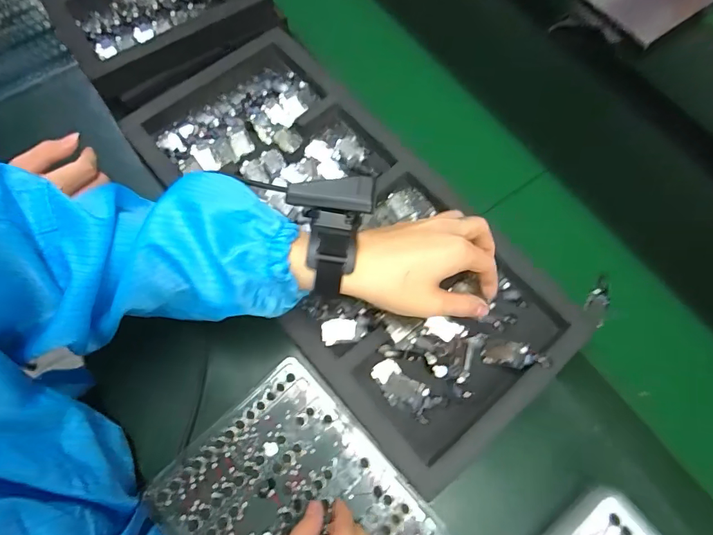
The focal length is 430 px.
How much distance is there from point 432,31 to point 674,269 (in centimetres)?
52.2

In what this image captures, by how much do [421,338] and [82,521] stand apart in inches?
11.16

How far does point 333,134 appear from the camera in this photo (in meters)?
0.48

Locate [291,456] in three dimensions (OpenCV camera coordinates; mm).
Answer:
(-58, 167, 376)

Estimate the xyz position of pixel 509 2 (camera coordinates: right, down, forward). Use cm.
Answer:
(23.4, -40.6, 65.2)

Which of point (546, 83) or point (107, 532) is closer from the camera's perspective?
point (107, 532)

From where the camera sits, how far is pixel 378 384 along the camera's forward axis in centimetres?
38.7

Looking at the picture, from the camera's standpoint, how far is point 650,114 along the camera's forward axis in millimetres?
593

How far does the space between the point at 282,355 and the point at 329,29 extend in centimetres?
56.1

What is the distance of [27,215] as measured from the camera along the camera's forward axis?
297 millimetres

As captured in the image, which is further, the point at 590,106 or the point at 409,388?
the point at 590,106

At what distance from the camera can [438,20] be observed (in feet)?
2.33

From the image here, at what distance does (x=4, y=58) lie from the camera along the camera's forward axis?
21.05 inches

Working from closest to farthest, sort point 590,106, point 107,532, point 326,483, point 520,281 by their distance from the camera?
1. point 107,532
2. point 326,483
3. point 520,281
4. point 590,106

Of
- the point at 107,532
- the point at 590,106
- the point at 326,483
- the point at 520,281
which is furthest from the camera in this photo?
the point at 590,106

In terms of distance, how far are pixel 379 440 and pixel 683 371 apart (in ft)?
1.02

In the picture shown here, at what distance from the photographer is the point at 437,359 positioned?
1.284 feet

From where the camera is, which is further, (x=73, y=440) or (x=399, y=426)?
(x=399, y=426)

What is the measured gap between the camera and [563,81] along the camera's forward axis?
0.63 meters

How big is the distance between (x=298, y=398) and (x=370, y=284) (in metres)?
0.15

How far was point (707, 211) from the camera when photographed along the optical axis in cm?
57.8

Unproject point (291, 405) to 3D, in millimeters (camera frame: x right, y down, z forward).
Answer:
(-59, 126, 390)

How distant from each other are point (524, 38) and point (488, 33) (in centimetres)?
6.1
